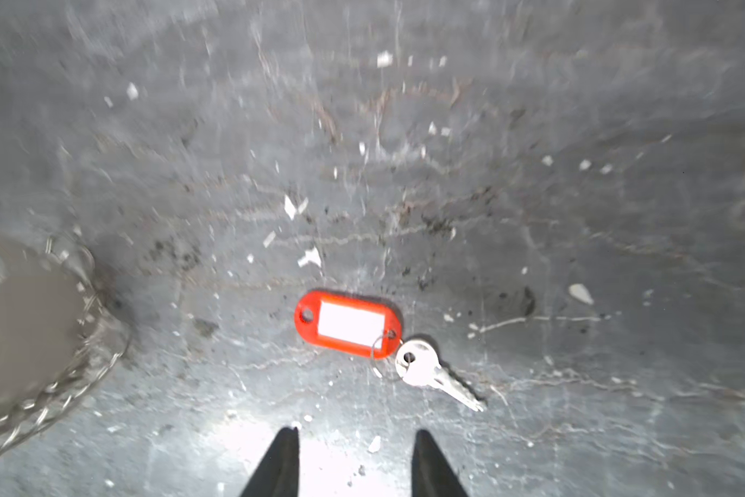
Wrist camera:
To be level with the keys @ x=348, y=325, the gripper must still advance 66 mm.
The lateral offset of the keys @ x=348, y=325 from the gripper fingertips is 1 mm left.
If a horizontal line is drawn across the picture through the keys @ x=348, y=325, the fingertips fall below it.
